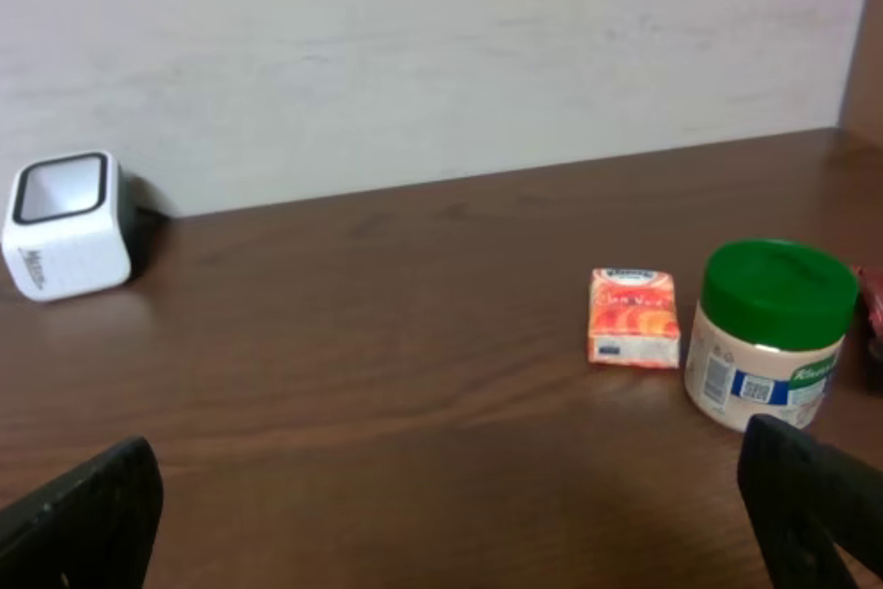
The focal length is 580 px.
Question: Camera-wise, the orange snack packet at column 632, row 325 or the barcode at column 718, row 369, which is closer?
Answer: barcode

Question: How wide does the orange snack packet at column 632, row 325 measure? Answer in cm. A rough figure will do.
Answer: 5

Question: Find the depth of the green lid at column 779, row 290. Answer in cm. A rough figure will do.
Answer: 27

